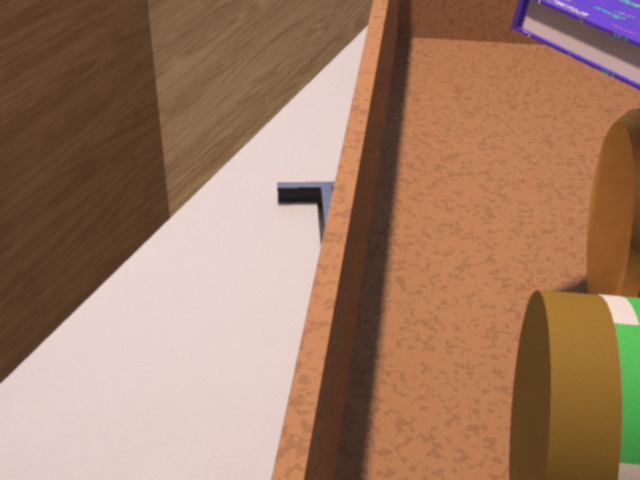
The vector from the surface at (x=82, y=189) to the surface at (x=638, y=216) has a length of 72.6 centimeters.
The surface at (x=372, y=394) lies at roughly 28.2 centimeters from the camera.
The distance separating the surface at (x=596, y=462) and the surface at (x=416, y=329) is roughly 11.9 centimeters.
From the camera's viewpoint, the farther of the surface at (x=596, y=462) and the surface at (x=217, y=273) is the surface at (x=217, y=273).
